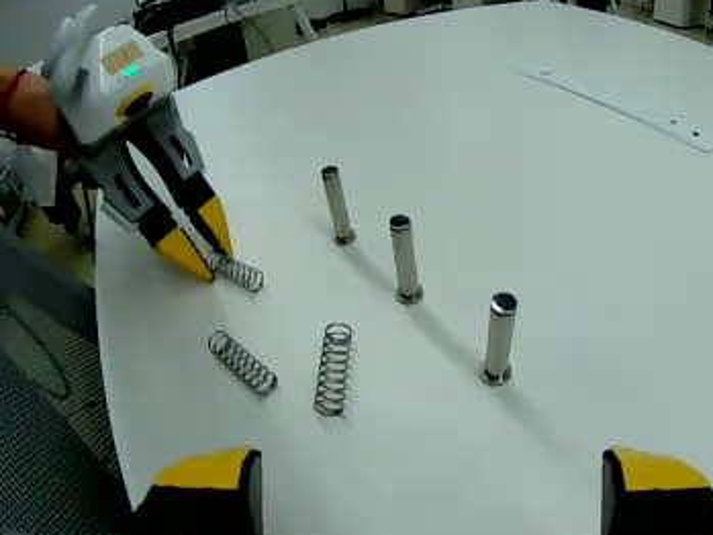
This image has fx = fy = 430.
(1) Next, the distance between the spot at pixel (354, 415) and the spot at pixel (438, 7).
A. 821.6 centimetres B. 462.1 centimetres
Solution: B.
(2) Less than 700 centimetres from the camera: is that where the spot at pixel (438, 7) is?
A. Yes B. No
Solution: A.
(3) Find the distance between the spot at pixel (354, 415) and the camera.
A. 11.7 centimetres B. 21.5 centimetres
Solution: B.
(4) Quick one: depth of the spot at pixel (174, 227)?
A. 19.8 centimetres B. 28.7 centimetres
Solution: B.
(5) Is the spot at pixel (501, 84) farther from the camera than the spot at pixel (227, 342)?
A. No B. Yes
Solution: B.
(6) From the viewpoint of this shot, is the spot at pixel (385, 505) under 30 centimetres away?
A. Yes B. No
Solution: A.
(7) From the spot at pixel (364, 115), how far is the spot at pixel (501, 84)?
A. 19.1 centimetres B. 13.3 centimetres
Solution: A.
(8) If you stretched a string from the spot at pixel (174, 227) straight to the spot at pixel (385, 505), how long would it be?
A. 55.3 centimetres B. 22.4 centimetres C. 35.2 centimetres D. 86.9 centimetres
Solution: B.
